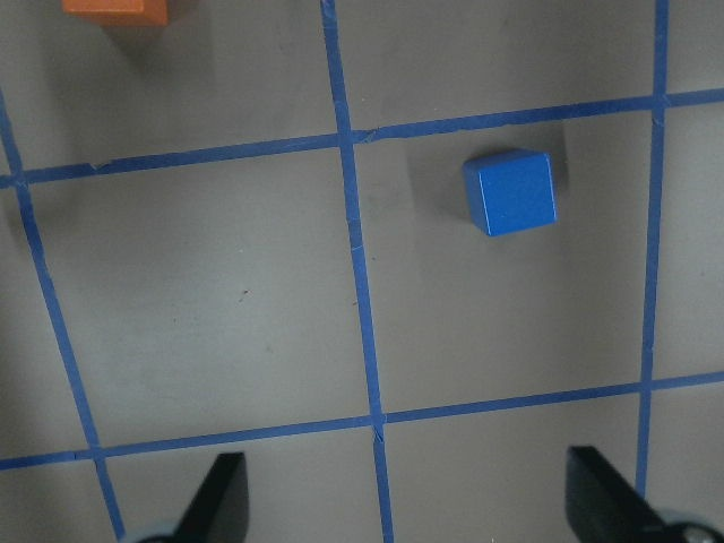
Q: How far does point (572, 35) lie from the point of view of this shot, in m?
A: 0.380 meters
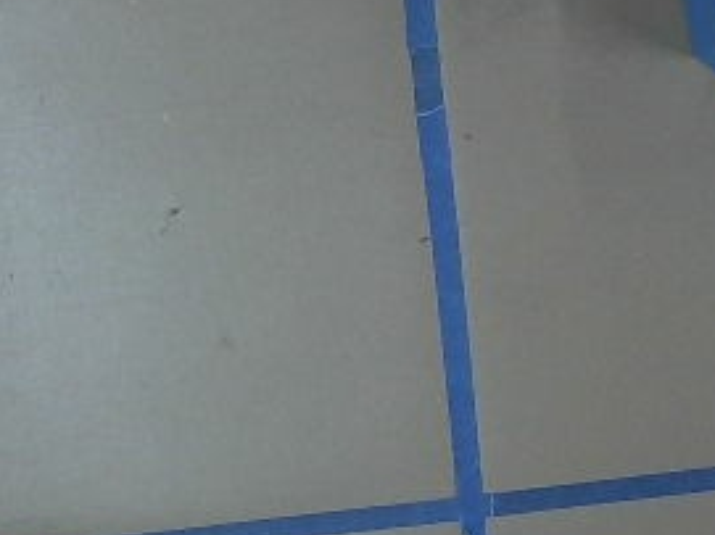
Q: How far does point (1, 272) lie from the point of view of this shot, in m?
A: 0.443 meters
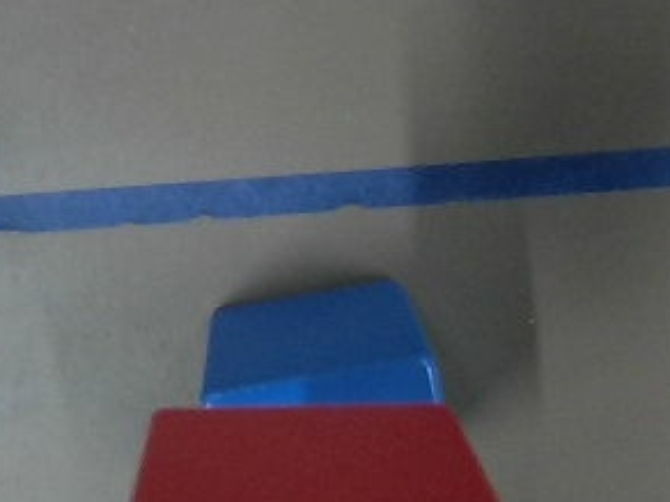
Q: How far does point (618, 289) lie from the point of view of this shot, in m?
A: 0.274 meters
